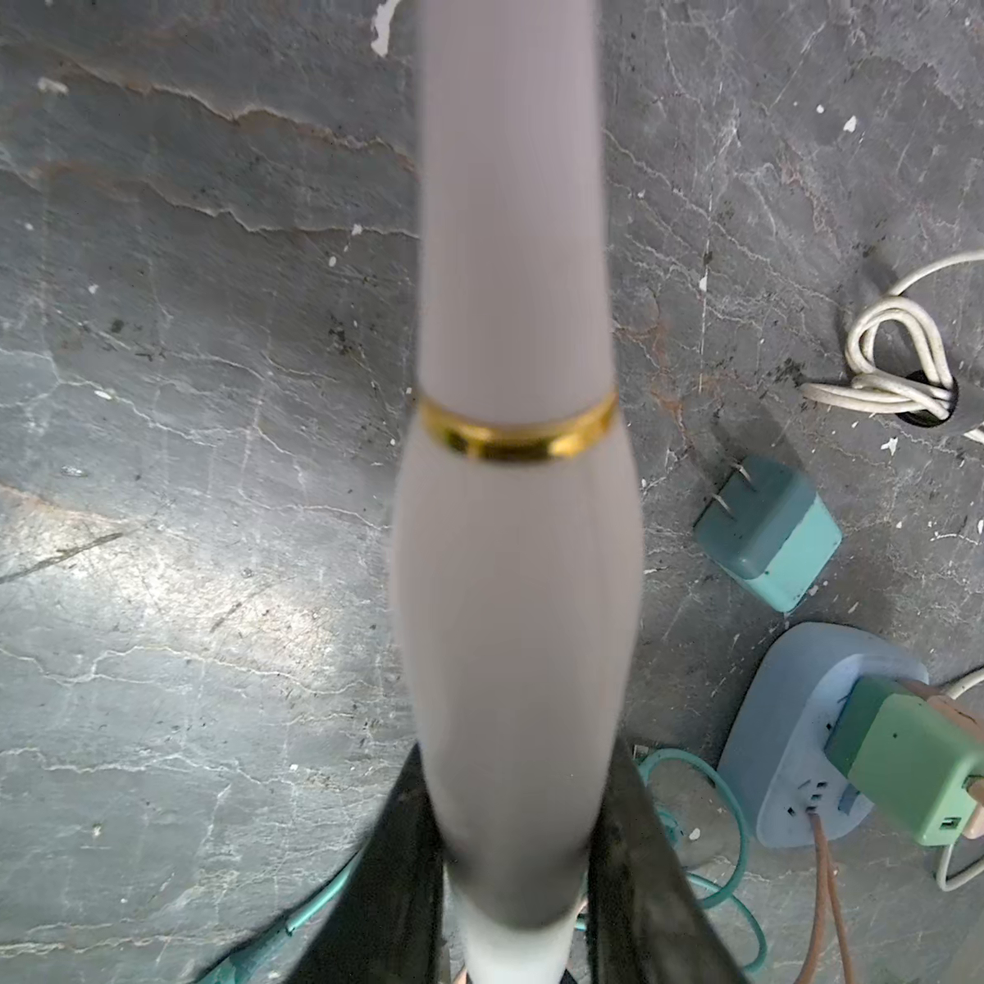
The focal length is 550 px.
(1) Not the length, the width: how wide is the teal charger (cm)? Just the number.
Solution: 5.0
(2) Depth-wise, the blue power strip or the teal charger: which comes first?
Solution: teal charger
